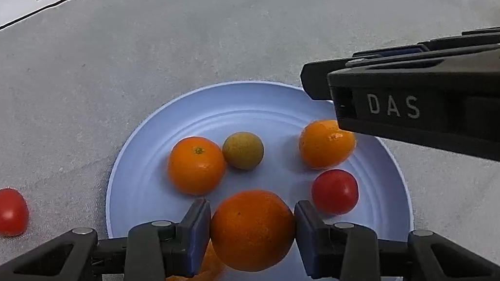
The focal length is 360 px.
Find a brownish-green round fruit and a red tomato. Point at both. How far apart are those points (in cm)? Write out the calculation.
Brownish-green round fruit: pixel (243, 150), depth ≈ 24.7 cm
Red tomato: pixel (335, 192), depth ≈ 23.2 cm
Difference across the image ≈ 6.7 cm
Depth difference = 24.7 − 23.2 = 1.5 cm
Straight-line distance = √(difference across the image² + depth difference²) = √(6.7² + 1.5²) = 6.9 cm
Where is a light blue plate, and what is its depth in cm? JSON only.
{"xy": [148, 146], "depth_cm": 24.6}
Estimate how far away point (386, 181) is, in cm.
24.7
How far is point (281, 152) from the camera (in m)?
0.27
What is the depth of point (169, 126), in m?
0.26
